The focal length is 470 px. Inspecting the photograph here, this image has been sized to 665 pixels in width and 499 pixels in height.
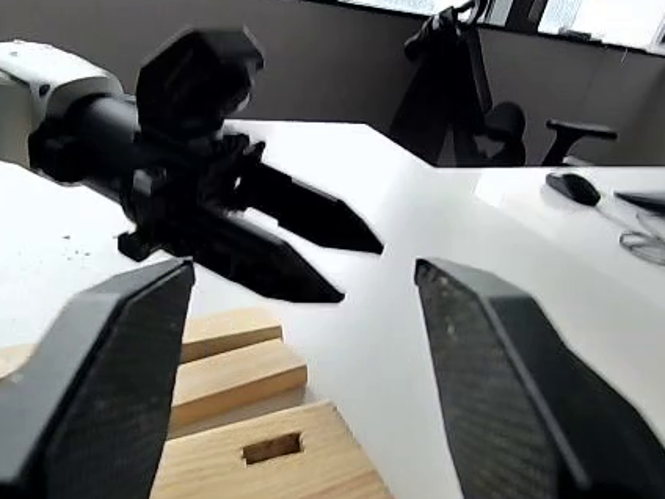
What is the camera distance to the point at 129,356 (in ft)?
0.235

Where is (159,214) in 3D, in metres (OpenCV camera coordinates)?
(-0.072, -0.015, 0.196)

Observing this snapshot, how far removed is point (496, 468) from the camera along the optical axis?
0.225 feet

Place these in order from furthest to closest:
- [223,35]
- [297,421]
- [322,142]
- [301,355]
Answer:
1. [322,142]
2. [301,355]
3. [297,421]
4. [223,35]

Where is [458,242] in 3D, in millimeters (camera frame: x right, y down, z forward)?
(157, -9, 596)

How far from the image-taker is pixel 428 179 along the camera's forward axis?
30.49 inches

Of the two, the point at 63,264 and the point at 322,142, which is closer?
the point at 63,264

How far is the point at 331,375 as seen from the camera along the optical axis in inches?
14.16

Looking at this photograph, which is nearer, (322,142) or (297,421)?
(297,421)

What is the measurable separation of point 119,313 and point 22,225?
1.589ft

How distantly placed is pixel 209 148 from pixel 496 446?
175mm

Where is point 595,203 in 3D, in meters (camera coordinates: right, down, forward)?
(0.435, -0.077, 0.799)

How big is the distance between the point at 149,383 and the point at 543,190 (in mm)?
844

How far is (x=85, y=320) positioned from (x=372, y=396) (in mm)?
304

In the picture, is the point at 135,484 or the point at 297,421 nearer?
the point at 135,484

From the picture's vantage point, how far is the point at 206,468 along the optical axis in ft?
0.816

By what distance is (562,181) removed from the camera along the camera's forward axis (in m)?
0.815

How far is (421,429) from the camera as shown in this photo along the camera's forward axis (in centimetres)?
33.0

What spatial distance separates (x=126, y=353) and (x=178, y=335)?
0.023 meters

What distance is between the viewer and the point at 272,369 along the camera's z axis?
0.329m

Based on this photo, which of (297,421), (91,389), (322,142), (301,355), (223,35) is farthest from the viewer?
(322,142)

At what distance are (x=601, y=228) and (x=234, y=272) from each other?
0.673 m

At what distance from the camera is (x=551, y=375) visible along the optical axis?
63 mm
